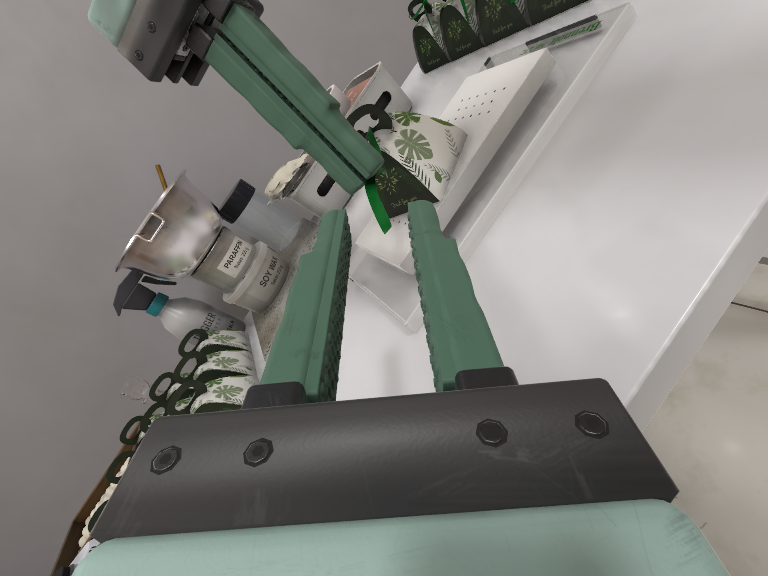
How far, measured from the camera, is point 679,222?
0.525 ft

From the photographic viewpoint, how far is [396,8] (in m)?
0.684

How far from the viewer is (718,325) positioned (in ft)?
2.391

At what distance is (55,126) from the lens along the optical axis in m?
0.538

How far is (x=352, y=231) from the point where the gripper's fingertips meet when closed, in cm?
28.5

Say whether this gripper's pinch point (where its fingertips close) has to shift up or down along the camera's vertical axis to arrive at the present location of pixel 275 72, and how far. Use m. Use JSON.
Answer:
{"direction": "up", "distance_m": 0.075}

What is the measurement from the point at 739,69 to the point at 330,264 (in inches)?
8.59

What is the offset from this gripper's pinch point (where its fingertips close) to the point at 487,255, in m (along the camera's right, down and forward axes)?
(0.071, 0.008, 0.076)

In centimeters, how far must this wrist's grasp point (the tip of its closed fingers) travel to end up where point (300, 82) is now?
8.1

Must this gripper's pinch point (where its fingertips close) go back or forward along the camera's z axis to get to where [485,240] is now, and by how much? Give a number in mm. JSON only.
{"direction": "forward", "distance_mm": 86}

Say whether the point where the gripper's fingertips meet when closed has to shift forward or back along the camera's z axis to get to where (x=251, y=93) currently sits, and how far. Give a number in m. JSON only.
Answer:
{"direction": "forward", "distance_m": 0.019}

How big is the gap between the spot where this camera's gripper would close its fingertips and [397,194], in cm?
13.0

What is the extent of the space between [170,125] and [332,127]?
55.2cm

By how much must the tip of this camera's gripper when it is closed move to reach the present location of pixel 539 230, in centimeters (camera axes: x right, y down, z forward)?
(9.6, -0.5, 5.3)

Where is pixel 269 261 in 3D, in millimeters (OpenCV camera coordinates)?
(-159, -37, 508)

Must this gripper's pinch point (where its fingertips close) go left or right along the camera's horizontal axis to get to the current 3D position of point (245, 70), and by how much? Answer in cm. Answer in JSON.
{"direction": "left", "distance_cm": 6.7}

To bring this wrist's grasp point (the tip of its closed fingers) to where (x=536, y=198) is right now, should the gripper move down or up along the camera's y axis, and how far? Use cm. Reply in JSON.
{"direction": "up", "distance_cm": 2.8}

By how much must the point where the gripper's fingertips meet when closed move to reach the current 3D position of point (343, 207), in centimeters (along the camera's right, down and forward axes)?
(-5.4, -8.3, 34.5)

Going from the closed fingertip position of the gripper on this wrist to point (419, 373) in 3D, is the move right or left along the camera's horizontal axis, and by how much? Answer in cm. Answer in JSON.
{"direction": "right", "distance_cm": 2.5}

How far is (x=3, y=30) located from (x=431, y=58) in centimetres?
57.9
